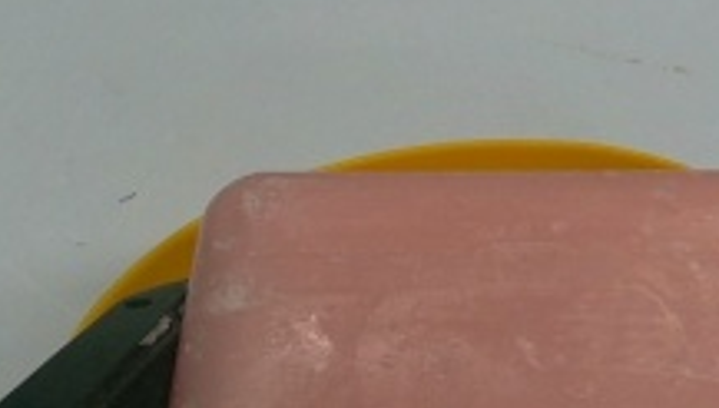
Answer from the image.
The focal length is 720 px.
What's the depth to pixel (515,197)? It's about 8.2 centimetres away.
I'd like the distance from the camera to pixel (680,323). Looks like 7.2 centimetres.
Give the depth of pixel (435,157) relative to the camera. Roughly 13.2 centimetres from the viewpoint.
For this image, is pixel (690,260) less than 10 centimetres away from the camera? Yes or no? yes
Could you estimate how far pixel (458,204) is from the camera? The depth is 8.2 centimetres.
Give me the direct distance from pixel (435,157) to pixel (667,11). My estimate is 13.4 centimetres.
